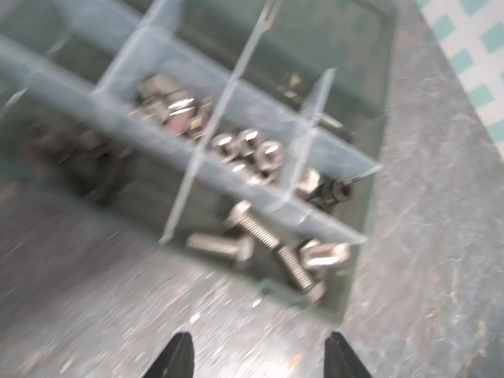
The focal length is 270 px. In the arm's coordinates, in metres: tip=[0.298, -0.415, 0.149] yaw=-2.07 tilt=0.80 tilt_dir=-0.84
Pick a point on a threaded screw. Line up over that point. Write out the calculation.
Threaded screw: at (233, 249)
Going straight down, the gripper lands at: (198, 309)
Offset right in the image ≈ 0.023 m
Offset up in the image ≈ 0.044 m
Image right, in the arm's axes = (cos(yaw), sin(yaw)) = (cos(-2.07), sin(-2.07)) = (-0.479, -0.878)
Image up, in the arm's axes = (-sin(yaw), cos(yaw)) = (0.878, -0.479)
Move = offset right × image right + offset up × image up = 0.023 × (-0.479, -0.878) + 0.044 × (0.878, -0.479) = (0.028, -0.041) m
Target = tip + move = (0.298, -0.415) + (0.028, -0.041) = (0.326, -0.456) m
Length of the move = √(0.028² + (-0.041)²) = 0.050 m
Lined up already (within 0.02 m)? 0.050 ≥ 0.02, so no
